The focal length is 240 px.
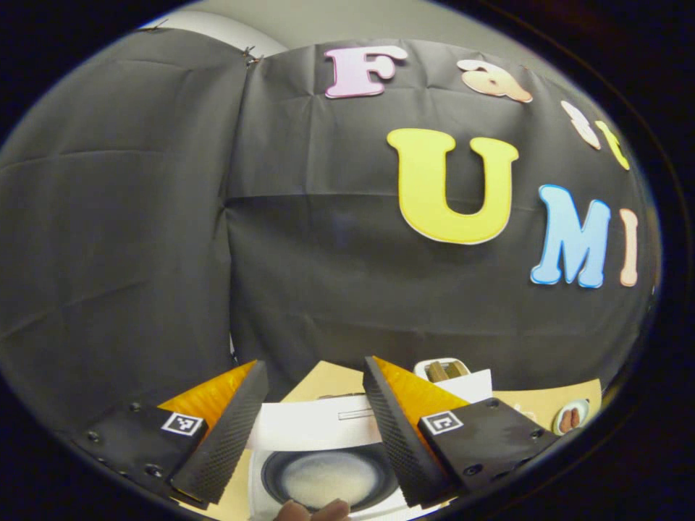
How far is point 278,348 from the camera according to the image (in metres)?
0.716

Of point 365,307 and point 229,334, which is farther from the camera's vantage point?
point 229,334

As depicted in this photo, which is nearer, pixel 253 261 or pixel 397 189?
pixel 397 189

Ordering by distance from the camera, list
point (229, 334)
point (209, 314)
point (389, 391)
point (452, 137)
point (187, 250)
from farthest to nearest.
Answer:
point (229, 334)
point (209, 314)
point (187, 250)
point (452, 137)
point (389, 391)

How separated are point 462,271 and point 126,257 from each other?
32.56 inches

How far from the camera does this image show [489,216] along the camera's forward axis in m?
0.468

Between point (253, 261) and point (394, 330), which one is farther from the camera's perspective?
point (253, 261)

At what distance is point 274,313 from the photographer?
692mm

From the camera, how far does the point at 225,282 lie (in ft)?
2.315

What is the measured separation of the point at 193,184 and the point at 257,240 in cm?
29.1

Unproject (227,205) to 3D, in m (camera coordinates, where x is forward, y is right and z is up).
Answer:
(0.670, -0.389, 0.209)

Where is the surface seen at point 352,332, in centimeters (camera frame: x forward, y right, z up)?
(62.4, 2.0, -23.0)

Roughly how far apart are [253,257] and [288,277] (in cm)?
14.1

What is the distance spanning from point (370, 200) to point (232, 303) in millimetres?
612

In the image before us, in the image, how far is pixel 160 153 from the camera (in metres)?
0.413

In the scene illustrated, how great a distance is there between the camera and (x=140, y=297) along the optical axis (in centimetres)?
40.4

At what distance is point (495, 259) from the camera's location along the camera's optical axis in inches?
19.07

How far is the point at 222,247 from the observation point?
684 mm

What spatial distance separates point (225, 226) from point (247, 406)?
0.718m

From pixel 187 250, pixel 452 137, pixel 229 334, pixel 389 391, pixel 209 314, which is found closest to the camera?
pixel 389 391

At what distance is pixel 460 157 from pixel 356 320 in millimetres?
560

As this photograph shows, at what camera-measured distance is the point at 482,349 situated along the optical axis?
0.533 meters

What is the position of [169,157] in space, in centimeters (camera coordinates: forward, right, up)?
(44.5, -48.7, 34.1)
